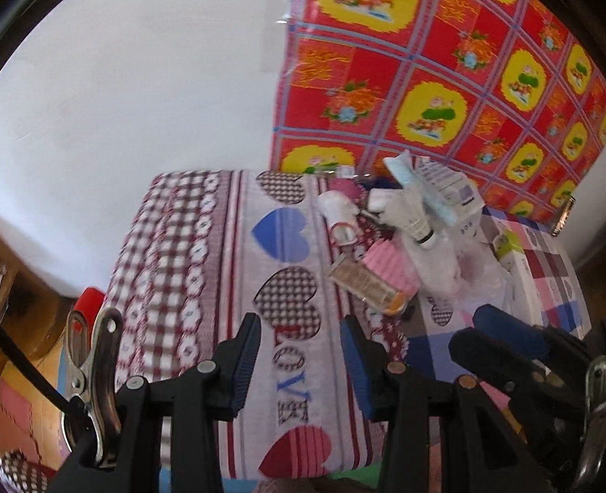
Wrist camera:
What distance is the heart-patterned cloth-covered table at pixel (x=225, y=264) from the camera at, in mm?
270
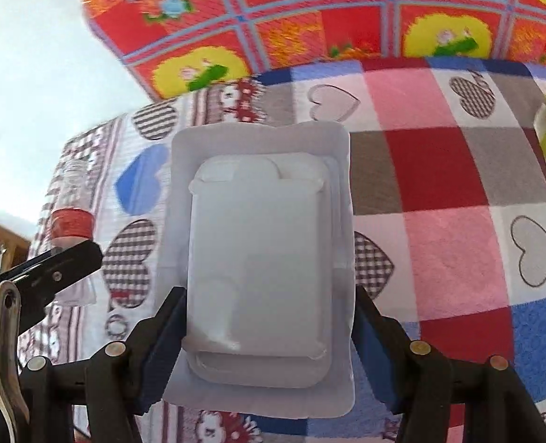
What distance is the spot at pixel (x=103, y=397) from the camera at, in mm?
52
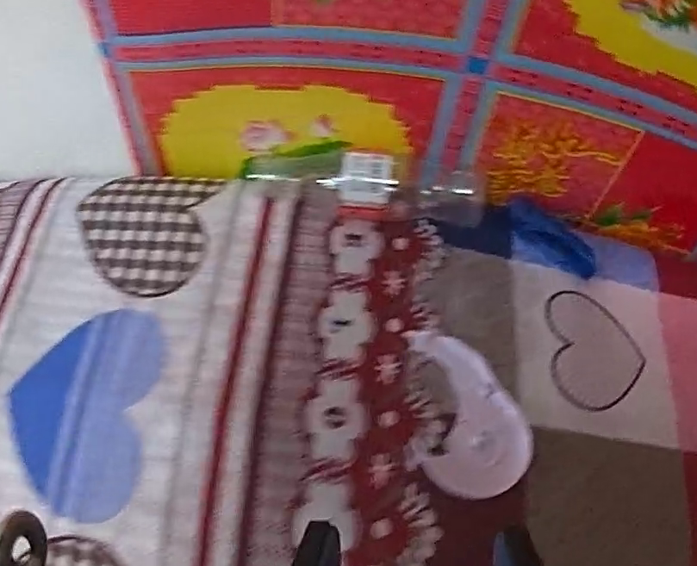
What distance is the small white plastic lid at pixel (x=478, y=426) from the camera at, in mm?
180
